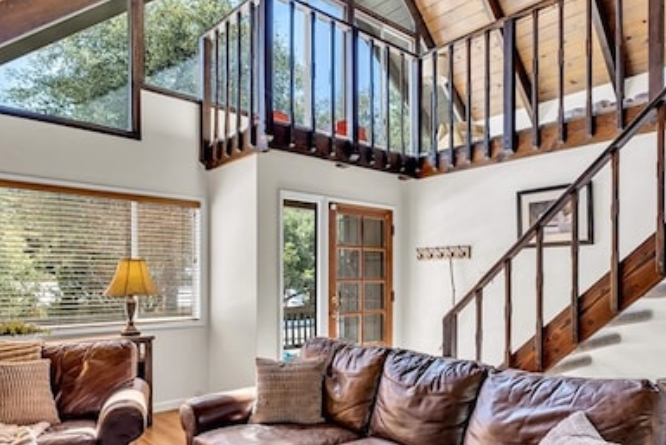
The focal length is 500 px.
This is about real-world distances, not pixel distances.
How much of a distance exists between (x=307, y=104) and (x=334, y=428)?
2.95 m

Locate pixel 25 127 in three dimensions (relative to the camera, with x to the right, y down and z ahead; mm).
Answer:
(-2405, -720, 4272)

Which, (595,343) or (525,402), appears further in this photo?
(595,343)

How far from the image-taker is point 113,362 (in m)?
3.26

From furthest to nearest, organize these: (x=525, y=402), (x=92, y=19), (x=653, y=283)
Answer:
(x=92, y=19) → (x=653, y=283) → (x=525, y=402)

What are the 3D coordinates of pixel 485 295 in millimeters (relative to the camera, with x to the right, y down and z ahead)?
(1461, 702, 4666)

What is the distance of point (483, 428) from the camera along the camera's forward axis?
2.07 metres

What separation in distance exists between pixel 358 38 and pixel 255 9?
1.05 m

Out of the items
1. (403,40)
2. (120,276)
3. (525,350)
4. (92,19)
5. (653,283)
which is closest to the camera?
(653,283)

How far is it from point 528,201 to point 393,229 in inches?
58.5

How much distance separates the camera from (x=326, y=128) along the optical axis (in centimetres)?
481

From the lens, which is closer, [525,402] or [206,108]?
[525,402]

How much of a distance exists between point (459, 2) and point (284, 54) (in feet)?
7.16

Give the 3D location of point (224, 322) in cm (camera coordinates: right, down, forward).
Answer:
(-101, 96, 473)

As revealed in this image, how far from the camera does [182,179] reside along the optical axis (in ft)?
16.4

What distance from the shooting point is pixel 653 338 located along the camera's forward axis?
11.7 ft

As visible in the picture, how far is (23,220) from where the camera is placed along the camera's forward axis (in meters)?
4.23

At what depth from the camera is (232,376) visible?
4.52 metres

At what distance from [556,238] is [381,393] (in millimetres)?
2417

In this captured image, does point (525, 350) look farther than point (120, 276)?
No

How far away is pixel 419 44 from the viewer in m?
6.04

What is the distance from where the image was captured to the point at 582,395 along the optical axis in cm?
187

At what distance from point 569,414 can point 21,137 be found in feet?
14.3
